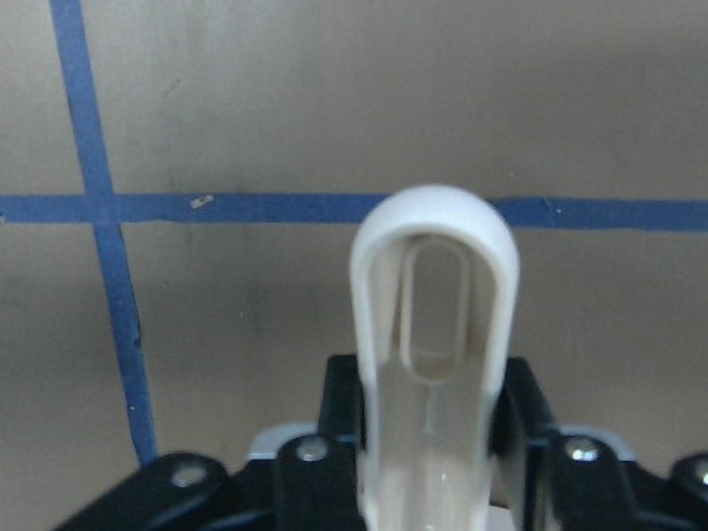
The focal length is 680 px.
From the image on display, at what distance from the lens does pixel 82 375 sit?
0.249 meters

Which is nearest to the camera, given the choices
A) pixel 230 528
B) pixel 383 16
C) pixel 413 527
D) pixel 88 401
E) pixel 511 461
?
pixel 230 528

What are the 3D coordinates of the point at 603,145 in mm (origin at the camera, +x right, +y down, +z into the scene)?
(72, -35, 193)

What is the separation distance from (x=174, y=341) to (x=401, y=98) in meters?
0.114

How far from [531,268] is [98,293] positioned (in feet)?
0.480

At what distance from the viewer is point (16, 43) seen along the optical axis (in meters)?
0.214

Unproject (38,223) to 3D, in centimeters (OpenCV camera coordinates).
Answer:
(-10.7, -1.5, 23.3)

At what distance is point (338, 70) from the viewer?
0.199 metres

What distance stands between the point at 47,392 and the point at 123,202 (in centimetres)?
8.2

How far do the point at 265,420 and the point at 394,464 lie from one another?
0.293 ft

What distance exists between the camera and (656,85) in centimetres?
18.5

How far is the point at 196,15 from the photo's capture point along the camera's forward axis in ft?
0.659

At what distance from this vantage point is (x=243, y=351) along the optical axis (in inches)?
9.24

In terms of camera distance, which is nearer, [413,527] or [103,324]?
[413,527]

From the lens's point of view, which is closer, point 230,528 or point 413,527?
point 230,528

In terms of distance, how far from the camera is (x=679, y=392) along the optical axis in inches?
8.36

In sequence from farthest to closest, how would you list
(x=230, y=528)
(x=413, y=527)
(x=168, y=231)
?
1. (x=168, y=231)
2. (x=413, y=527)
3. (x=230, y=528)

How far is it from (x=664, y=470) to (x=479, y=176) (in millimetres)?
116

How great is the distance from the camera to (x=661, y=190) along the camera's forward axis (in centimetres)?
19.4

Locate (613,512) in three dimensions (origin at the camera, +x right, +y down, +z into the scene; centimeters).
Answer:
(3.4, 3.2, 8.9)

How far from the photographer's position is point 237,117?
0.685ft

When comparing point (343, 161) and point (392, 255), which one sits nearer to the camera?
point (392, 255)

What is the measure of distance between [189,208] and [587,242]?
12.6 centimetres
